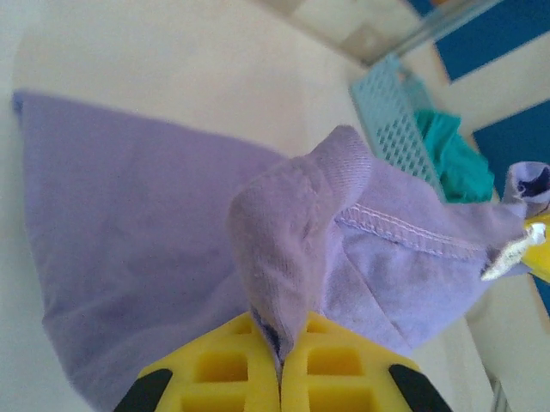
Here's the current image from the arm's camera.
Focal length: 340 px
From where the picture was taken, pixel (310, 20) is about 22 inches away.
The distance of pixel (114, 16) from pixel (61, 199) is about 7 inches.
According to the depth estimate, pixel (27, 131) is 7 inches from the camera.
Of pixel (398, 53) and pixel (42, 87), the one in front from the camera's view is pixel (42, 87).
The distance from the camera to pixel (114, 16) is 11 inches.
